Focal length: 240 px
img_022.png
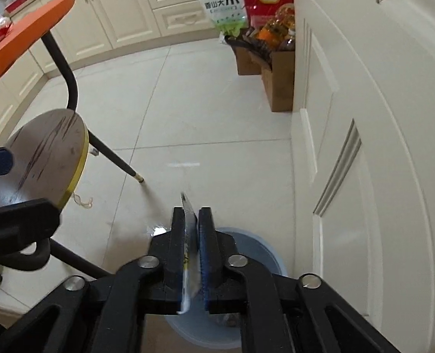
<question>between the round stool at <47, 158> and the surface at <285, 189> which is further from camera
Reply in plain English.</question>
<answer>The surface at <285, 189> sits farther back.</answer>
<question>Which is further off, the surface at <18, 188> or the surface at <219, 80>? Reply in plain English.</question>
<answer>The surface at <219, 80>, it's more distant.</answer>
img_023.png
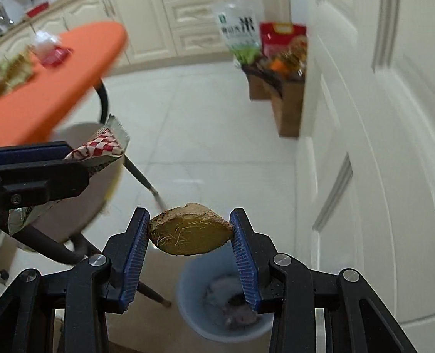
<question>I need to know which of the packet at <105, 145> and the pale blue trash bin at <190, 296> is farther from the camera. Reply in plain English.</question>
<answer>The pale blue trash bin is the farther one.</answer>
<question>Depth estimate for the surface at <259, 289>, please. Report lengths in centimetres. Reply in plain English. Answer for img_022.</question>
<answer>I'd estimate 6.7 cm.</answer>
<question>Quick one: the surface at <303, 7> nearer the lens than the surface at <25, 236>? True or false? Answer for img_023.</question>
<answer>False</answer>
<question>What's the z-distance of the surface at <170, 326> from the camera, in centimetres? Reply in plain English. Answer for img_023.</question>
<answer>It's 63.8 cm away.</answer>
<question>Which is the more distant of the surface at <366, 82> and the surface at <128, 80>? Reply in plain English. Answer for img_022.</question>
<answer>I'd go with the surface at <128, 80>.</answer>
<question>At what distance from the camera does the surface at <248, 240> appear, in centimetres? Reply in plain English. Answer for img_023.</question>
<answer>Estimated at 9.5 cm.</answer>
